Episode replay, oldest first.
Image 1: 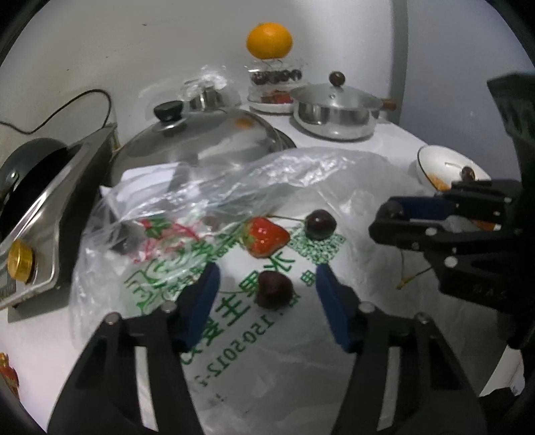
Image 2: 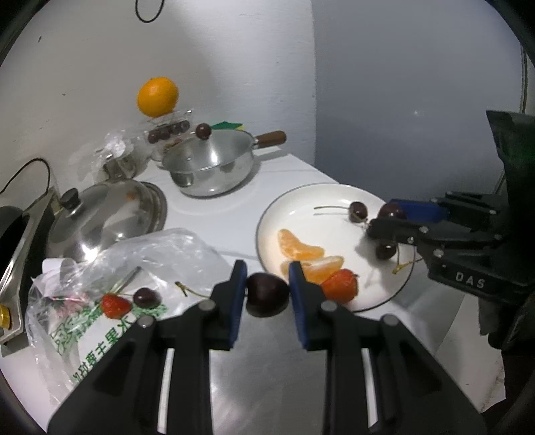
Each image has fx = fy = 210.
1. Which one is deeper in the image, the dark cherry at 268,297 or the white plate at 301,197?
the white plate
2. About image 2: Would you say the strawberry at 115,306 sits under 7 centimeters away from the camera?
no
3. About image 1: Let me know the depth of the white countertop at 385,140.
30.8 centimeters
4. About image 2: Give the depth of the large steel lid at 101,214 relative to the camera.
23.8 centimeters
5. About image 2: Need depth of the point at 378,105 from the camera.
33.2 centimeters
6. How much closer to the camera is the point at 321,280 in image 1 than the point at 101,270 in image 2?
6.6 centimeters
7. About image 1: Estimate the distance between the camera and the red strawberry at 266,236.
15.7 centimeters
